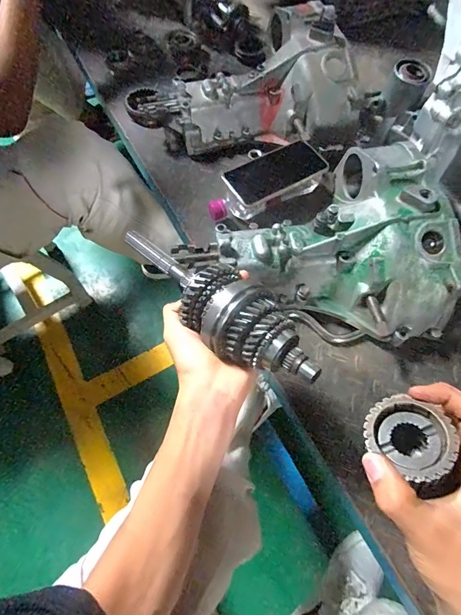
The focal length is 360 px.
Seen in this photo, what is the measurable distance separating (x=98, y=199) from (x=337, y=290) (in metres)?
0.401

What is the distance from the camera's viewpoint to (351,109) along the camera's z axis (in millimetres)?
613

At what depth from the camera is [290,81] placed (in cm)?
61.5

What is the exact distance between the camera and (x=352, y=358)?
1.670ft

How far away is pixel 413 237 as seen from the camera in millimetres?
448

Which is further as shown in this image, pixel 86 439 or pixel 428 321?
pixel 86 439

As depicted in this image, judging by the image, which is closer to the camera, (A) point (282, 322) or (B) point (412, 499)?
(B) point (412, 499)

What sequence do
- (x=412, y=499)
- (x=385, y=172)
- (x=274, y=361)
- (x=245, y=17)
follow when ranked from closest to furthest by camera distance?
(x=412, y=499), (x=274, y=361), (x=385, y=172), (x=245, y=17)

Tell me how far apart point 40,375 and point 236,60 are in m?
1.077

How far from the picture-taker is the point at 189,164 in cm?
67.0

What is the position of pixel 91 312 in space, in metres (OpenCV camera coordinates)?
(-0.487, 0.018, 1.277)

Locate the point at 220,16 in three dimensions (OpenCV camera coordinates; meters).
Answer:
(-0.022, -0.640, 0.785)

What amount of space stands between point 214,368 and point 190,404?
0.129ft

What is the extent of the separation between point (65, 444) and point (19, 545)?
0.885 feet

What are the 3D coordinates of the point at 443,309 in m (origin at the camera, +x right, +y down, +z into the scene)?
(0.287, 0.003, 0.485)

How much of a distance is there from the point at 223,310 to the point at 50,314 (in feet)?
3.513

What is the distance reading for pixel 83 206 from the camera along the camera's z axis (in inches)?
23.26

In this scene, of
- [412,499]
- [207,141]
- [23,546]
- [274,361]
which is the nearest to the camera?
[412,499]

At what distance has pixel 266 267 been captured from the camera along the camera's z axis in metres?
0.483

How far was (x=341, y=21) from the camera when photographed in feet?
2.696

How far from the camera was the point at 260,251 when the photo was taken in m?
0.476

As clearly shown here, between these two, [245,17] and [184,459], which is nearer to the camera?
[184,459]

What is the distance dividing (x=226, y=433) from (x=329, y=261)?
0.900 ft
